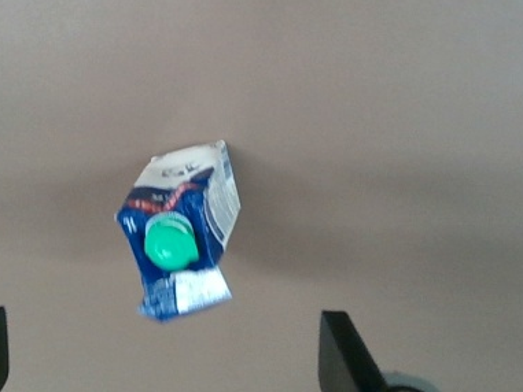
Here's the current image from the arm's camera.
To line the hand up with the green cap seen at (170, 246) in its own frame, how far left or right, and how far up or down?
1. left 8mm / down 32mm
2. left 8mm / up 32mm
1
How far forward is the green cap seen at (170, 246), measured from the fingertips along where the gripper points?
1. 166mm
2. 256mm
1
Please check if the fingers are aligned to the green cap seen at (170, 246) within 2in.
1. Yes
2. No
1
